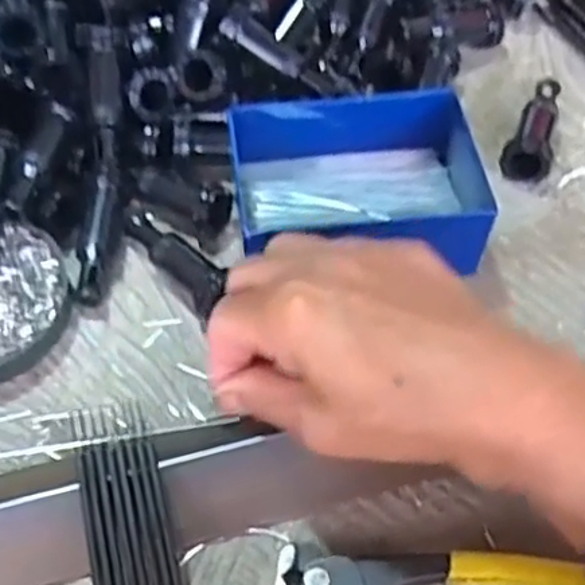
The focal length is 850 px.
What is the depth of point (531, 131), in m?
0.421
